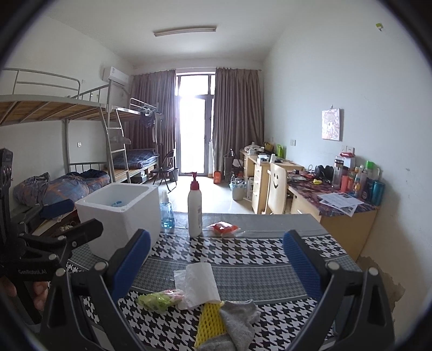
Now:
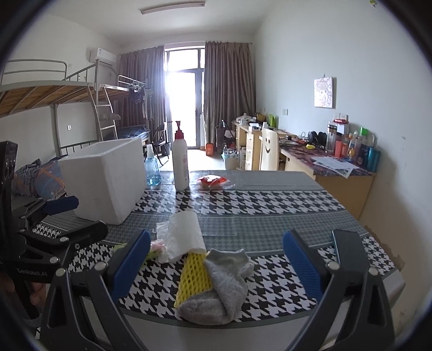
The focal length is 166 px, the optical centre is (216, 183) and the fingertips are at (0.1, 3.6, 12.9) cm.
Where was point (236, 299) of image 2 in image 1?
[245, 341]
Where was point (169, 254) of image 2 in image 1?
[188, 302]
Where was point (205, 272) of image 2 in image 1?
[220, 319]
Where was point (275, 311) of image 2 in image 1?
[275, 348]
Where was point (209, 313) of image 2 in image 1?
out of view
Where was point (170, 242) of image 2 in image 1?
[188, 291]
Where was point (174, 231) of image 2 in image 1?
[191, 282]
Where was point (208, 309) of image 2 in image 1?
[223, 349]
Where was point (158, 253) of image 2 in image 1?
[178, 302]
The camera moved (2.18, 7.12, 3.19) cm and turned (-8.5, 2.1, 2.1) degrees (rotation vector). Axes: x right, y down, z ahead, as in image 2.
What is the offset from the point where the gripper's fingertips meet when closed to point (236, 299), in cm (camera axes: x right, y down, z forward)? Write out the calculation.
Match in image 1: (245, 341)
Lens distortion: too large to triangulate
Estimated depth: about 16.9 cm
Right of the camera: about 2.5 cm
Down from the camera: about 14.4 cm
Offset = (right, down, depth) - fingertips = (2.5, 14.4, 16.9) - (0.1, 3.6, 12.9) = (2.4, 10.8, 4.0) cm
Would the fingertips close on that exact spot? no
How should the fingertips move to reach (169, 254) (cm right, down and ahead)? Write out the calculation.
Match in image 1: (188, 302)
Lens distortion: large, but it has little effect on this depth
With the camera's turn undone = (188, 302) rotated by (8.5, -2.1, -2.1) degrees = (188, 270)
Shift in x = 188 - 169 = 19 px
Pixels from centre = 188 - 216 = -28 px
Depth = (focal length * move right - pixels from centre * move ahead) / shift = (166 * 2.18 - (-28) * 3.19) / 19 = (361.88 - (-89.32)) / 19 = 451.2 / 19 = 23.7 cm
Right of the camera: about -7.3 cm
Down from the camera: about 11.1 cm
Offset = (right, down, depth) - fingertips = (-7.3, 11.1, 23.7) - (0.1, 3.6, 12.9) = (-7.4, 7.5, 10.8) cm
Would the fingertips close on that exact spot? no
